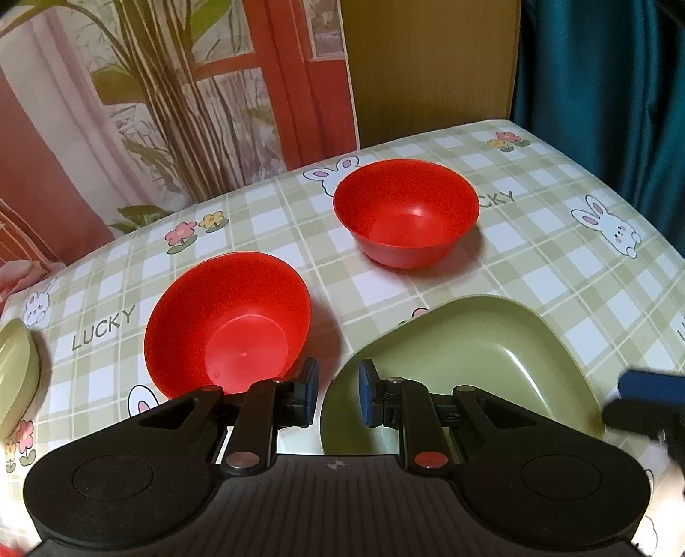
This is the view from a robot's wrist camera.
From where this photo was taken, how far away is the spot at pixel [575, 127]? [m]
0.343m.
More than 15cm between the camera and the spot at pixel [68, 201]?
Yes.
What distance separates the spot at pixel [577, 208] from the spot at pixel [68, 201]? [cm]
61.3cm.
